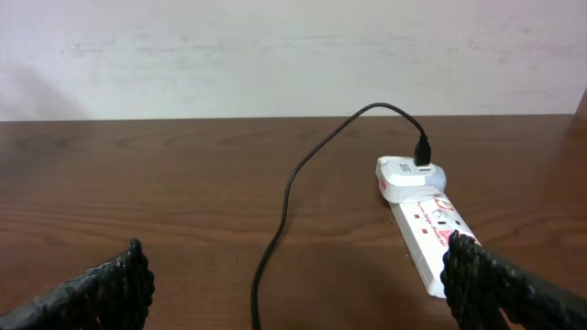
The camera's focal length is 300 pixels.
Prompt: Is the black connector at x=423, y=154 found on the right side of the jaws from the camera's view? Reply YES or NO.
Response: YES

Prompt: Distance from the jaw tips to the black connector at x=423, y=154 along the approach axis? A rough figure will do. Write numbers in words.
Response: Two hundred thirty-eight millimetres

